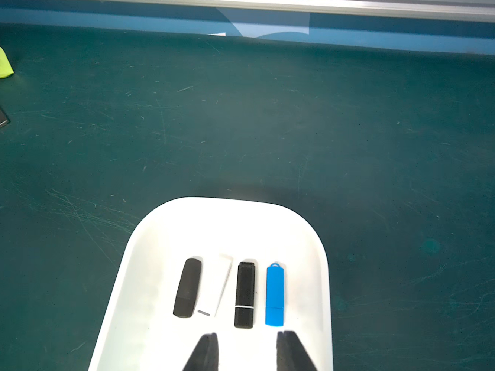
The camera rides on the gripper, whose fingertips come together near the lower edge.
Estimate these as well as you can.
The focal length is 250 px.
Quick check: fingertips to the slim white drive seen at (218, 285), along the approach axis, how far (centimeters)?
13.5cm
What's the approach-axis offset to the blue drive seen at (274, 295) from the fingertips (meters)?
0.127m
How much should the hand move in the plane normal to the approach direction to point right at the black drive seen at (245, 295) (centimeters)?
right by 0.2cm, down by 9.2cm
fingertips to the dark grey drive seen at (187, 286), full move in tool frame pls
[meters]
left by 0.055m, down by 0.087m, forward by 0.130m
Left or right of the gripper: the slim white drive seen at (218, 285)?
left
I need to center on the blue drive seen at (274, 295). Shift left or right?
right
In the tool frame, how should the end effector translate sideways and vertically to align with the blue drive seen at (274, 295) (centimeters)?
right by 3.2cm, down by 9.3cm
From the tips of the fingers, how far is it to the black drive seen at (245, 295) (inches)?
6.1in
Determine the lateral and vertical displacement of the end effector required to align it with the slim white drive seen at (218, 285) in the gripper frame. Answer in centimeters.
left by 2.5cm, down by 9.0cm
